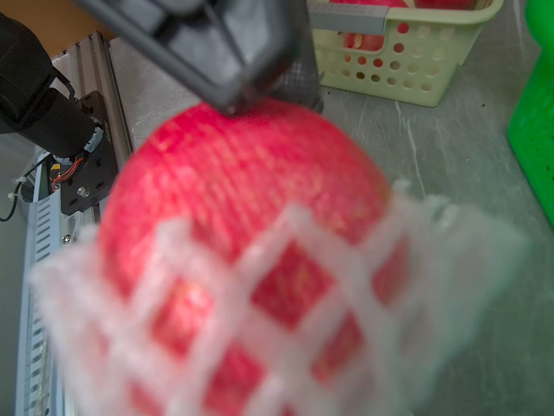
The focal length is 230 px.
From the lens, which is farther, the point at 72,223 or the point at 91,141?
the point at 91,141

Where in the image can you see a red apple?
(241, 172)

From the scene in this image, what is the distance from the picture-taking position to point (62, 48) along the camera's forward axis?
1.573 ft

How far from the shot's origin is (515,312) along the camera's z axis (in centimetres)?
14.9

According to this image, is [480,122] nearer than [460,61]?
No

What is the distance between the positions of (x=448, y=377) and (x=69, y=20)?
2.450ft

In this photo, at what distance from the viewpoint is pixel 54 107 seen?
0.265 metres

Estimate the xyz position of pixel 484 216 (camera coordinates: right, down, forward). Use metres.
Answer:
(0.155, 0.006, 0.172)

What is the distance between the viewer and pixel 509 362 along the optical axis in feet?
0.464

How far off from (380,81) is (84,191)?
342mm

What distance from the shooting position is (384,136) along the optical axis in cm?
22.2

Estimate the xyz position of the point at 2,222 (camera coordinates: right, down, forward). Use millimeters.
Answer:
(-360, 17, 307)

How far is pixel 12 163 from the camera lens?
347mm

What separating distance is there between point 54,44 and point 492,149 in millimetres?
741

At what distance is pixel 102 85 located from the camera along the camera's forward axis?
0.390m

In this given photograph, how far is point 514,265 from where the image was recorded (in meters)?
0.158

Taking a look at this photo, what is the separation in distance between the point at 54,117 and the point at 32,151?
14.1 centimetres

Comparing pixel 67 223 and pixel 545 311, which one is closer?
pixel 545 311
